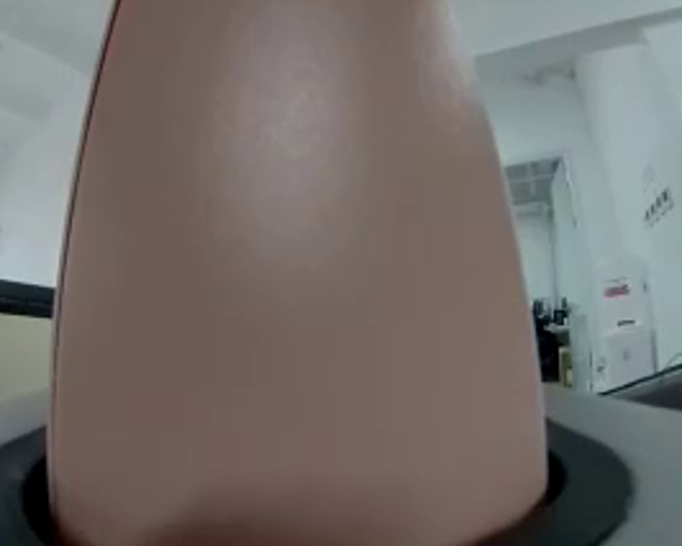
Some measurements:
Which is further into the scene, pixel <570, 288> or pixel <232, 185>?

Pixel <570, 288>, by depth.

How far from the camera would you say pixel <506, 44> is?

The camera is 146.1 cm from pixel <506, 44>.

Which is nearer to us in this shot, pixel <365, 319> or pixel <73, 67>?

Pixel <365, 319> is closer to the camera.

